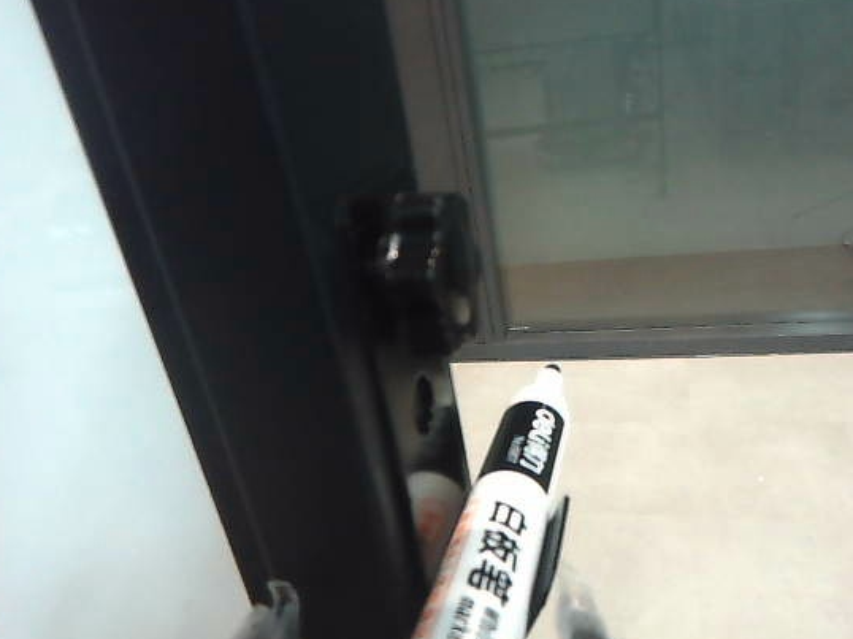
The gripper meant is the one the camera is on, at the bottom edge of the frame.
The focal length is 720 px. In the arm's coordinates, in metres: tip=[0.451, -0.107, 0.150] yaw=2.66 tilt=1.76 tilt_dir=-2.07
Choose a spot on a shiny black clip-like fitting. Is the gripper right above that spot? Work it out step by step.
Shiny black clip-like fitting: pixel (413, 257)
Spot straight below the gripper: (430, 624)
Offset right in the picture ≈ 0.003 m
Offset up in the picture ≈ 0.012 m
Picture right, in the arm's axes = (cos(yaw), sin(yaw)) = (cos(2.66), sin(2.66)) = (-0.886, 0.463)
Picture up, in the arm's axes = (-sin(yaw), cos(yaw)) = (-0.463, -0.886)
Move = offset right * picture right + offset up * picture up = 0.003 * (-0.886, 0.463) + 0.012 * (-0.463, -0.886) = (-0.008, -0.009) m
Goal = tip + move = (0.451, -0.107) + (-0.008, -0.009) = (0.443, -0.116) m
Distance to move = sqrt((-0.008)^2 + (-0.009)^2) = 0.012 m
Lined up (within 0.02 m)? 0.012 < 0.02, so yes
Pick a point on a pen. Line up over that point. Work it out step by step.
Pen: pixel (497, 546)
Spot straight below the gripper: (430, 624)
Offset right in the picture ≈ 0.009 m
Offset up in the picture ≈ 0.016 m
Picture right, in the arm's axes = (cos(yaw), sin(yaw)) = (cos(2.66), sin(2.66)) = (-0.886, 0.463)
Picture up, in the arm's axes = (-sin(yaw), cos(yaw)) = (-0.463, -0.886)
Move = offset right * picture right + offset up * picture up = 0.009 * (-0.886, 0.463) + 0.016 * (-0.463, -0.886) = (-0.015, -0.010) m
Goal = tip + move = (0.451, -0.107) + (-0.015, -0.010) = (0.436, -0.117) m
Distance to move = sqrt((-0.015)^2 + (-0.010)^2) = 0.018 m
Already lined up (within 0.02 m)? 0.018 < 0.02, so yes
